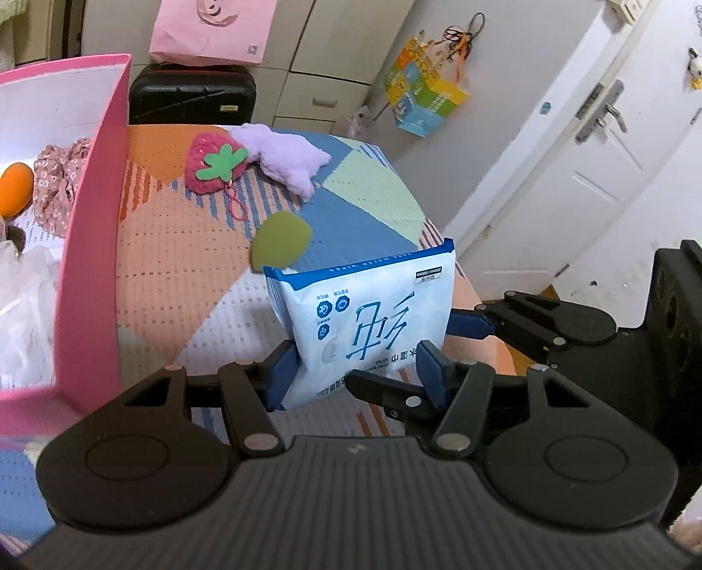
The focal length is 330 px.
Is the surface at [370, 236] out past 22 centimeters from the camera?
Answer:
yes
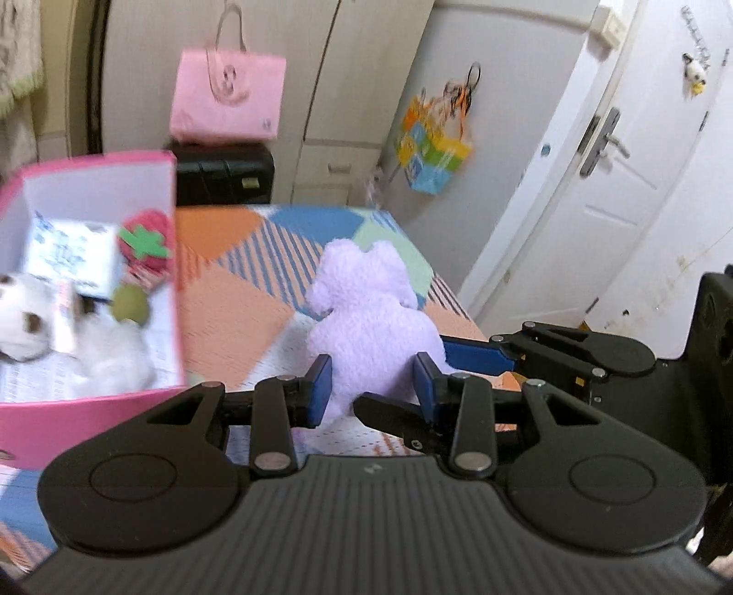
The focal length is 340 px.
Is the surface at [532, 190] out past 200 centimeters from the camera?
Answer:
no
